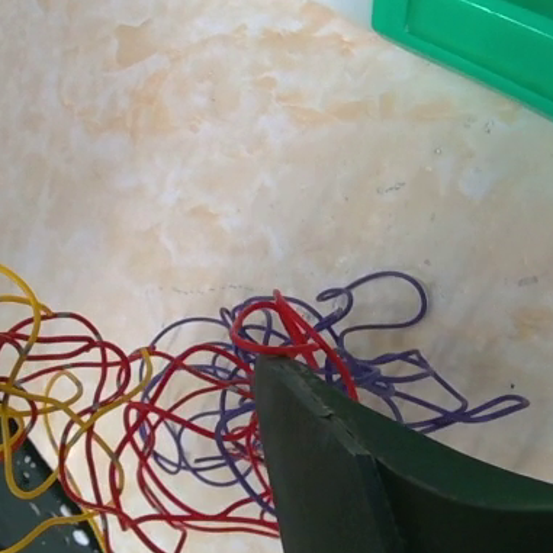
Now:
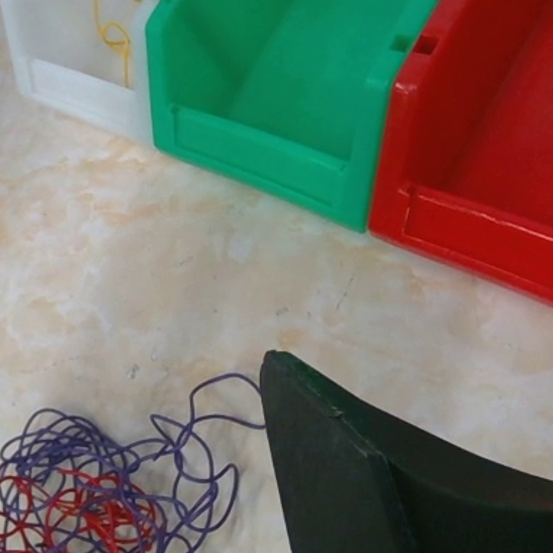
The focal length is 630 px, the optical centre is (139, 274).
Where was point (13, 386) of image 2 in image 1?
[164, 305]
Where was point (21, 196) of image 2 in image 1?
[185, 73]
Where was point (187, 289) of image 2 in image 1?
[392, 226]
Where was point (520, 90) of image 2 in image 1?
out of view
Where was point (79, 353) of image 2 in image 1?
[242, 281]
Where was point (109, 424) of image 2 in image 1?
hidden
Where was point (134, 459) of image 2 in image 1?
hidden
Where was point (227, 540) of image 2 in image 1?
hidden
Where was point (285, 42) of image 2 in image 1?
out of view
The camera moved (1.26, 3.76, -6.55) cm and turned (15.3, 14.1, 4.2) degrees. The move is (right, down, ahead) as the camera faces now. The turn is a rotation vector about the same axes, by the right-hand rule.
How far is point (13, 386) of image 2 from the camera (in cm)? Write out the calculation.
Same point in image 1: (164, 305)
Lens distortion: small
Corrected for the turn = (164, 305) rotated by (-15.3, -14.1, -4.2) degrees = (12, 487)
Disparity in y = 487 - 386 = 101 px
Pixels from centre = 487 - 274 = 213 px
Depth = (focal length · move down - pixels from centre · move ahead) / disparity = (630 · 3.76 - 213 · (-6.55)) / 101 = (2368.8 - (-1395.15)) / 101 = 3763.95 / 101 = 37.3 cm
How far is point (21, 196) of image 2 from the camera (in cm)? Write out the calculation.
Same point in image 1: (185, 73)
Lens distortion: small
Corrected for the turn = (185, 73) rotated by (-15.3, -14.1, -4.2) degrees = (21, 250)
Disparity in y = 250 - 196 = 54 px
Pixels from centre = 250 - 274 = -24 px
Depth = (focal length · move down - pixels from centre · move ahead) / disparity = (630 · 3.76 - (-24) · (-6.55)) / 54 = (2368.8 - 157.2) / 54 = 2211.6 / 54 = 41.0 cm
